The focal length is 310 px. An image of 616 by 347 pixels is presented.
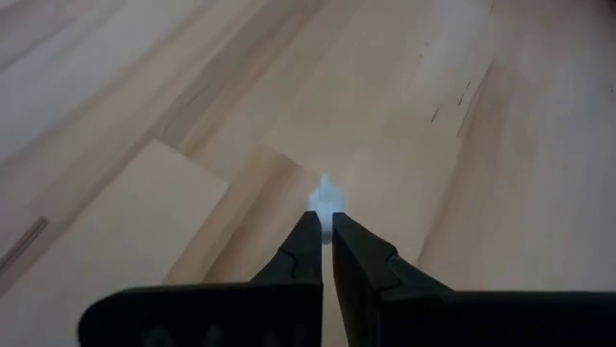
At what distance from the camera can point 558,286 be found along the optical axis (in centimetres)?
16.1

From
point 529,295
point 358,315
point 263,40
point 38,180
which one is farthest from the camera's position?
point 263,40

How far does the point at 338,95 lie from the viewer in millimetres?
173

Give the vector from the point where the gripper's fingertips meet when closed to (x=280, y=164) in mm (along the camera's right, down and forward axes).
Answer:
(-24, -25, 42)

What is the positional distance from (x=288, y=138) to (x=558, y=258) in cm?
15.9

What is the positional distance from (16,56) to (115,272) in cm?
11.2

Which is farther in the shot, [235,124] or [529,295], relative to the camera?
[235,124]

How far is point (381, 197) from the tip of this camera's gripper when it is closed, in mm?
55

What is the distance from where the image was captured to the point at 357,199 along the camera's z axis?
15.4 centimetres

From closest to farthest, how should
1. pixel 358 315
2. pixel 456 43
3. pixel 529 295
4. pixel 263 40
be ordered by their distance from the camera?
pixel 529 295, pixel 358 315, pixel 263 40, pixel 456 43

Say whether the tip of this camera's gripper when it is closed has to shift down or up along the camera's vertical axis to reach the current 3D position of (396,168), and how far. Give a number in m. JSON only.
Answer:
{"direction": "up", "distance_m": 0.023}

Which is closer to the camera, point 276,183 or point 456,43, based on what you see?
point 276,183

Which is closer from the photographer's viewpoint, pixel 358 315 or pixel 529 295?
pixel 529 295

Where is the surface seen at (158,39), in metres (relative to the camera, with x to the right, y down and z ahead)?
(-0.079, -0.072, 0.162)

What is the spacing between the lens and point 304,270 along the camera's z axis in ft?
0.219

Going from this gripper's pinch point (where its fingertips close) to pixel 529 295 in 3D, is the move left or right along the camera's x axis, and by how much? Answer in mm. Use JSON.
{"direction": "right", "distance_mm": 17}

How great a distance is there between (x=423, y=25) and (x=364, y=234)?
17.7 cm

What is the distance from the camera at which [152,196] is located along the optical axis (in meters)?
0.134

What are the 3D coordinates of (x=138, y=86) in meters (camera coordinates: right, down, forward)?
(-0.083, -0.044, 0.150)

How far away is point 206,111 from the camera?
15.3 centimetres

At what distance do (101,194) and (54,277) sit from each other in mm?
35

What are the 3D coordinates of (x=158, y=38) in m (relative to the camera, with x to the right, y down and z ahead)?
(-0.079, -0.072, 0.162)

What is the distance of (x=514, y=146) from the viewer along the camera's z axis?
0.613ft

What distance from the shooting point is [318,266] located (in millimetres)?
69

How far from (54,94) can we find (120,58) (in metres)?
0.034

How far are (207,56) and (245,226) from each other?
93 millimetres

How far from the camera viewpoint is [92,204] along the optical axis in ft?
0.421
